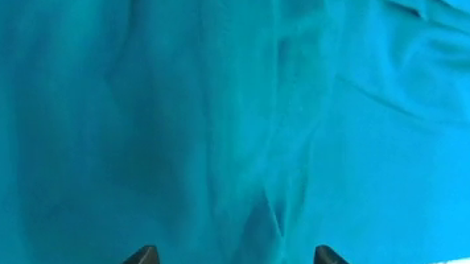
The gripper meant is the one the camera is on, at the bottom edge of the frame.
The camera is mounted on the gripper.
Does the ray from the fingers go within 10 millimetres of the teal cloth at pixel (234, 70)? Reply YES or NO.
NO
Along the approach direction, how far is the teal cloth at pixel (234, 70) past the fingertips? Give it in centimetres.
4.3 centimetres
